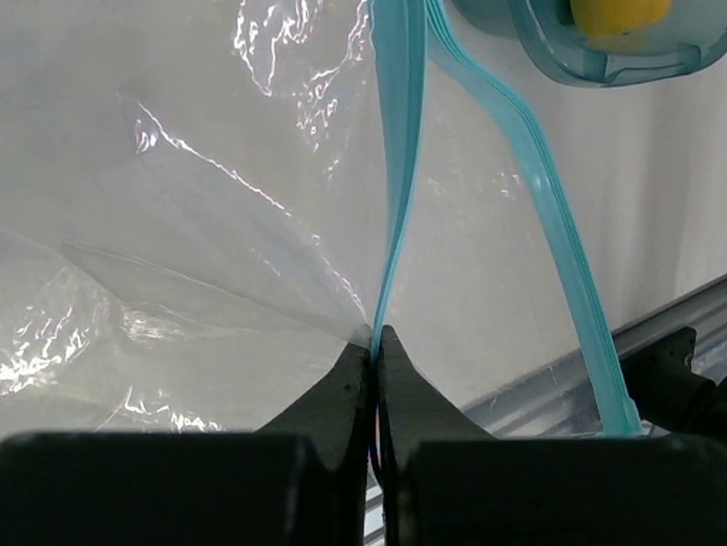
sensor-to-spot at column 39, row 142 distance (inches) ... 9.3
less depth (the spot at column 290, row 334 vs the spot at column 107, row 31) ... spot at column 107, row 31
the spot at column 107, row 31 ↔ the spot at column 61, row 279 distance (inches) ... 4.4
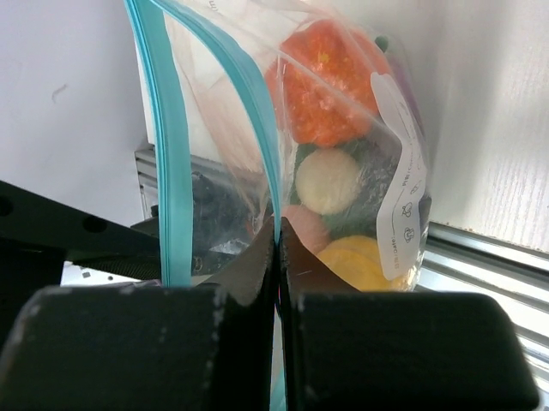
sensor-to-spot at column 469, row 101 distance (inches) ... 10.0
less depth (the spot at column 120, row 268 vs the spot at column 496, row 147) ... spot at column 120, row 268
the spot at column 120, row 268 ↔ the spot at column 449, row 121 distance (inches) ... 10.2
